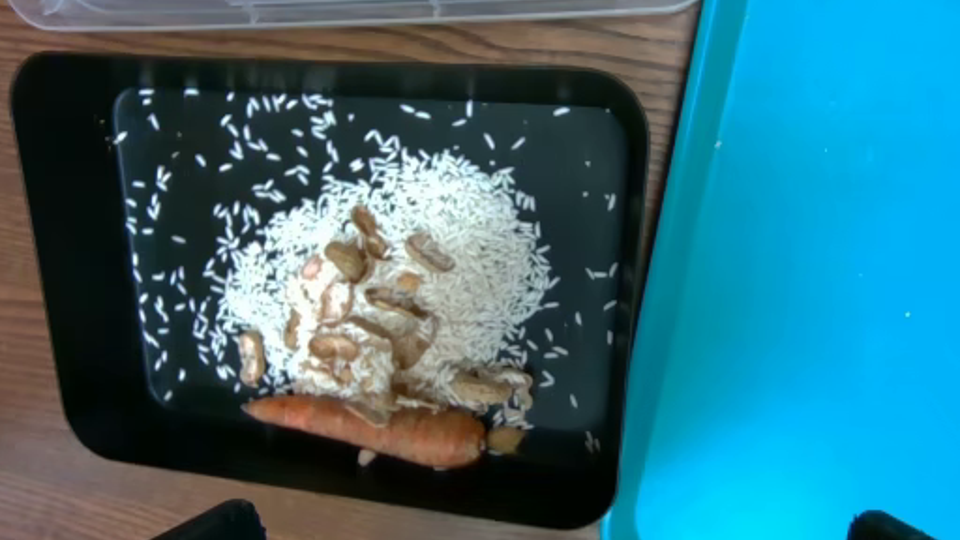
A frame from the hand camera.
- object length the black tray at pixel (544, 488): 27.2 centimetres
